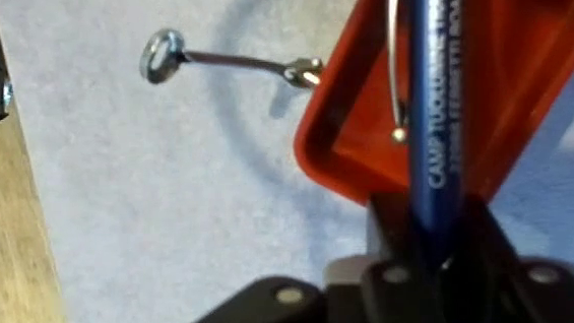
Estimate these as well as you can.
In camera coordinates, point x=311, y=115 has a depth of 0.182 m.
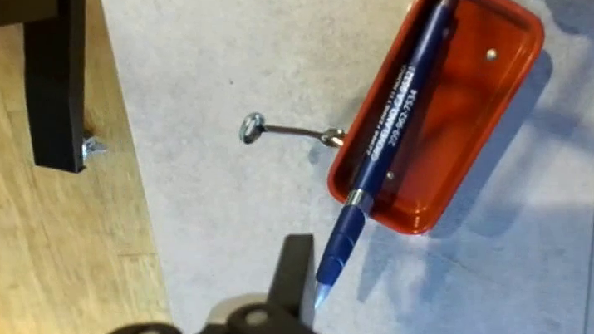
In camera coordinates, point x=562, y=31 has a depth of 0.259 m.
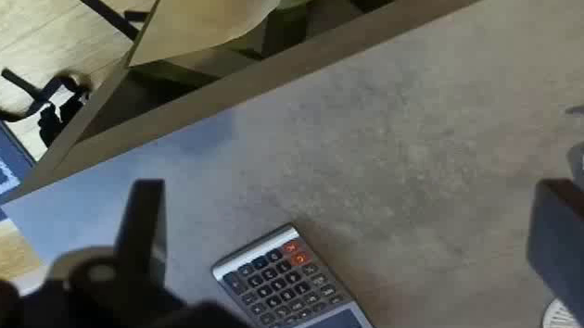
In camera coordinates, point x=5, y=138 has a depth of 1.621 m.
